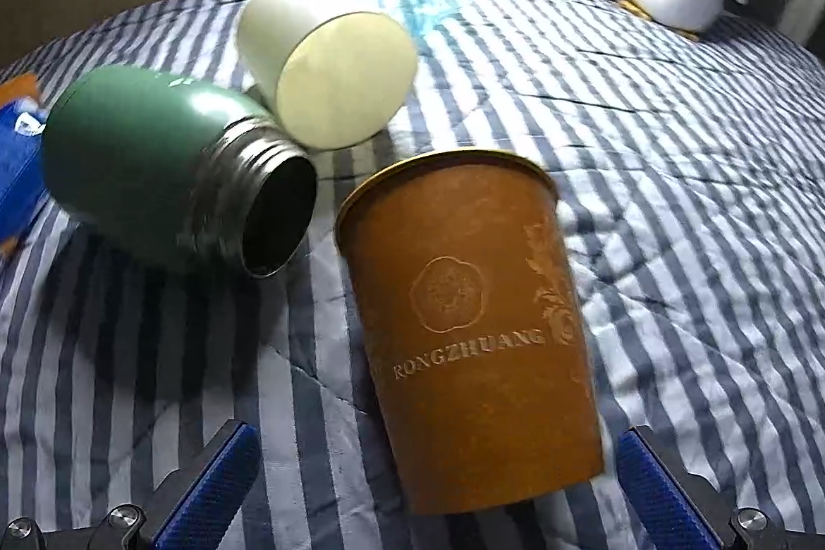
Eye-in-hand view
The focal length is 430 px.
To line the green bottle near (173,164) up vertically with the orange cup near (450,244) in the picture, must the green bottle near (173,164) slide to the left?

no

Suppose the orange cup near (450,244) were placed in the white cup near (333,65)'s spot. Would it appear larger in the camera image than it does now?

no

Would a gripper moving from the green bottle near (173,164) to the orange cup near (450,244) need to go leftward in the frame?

no

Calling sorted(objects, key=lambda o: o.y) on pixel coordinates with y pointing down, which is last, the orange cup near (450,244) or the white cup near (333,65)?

the orange cup

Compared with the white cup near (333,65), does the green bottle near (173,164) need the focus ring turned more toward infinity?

no

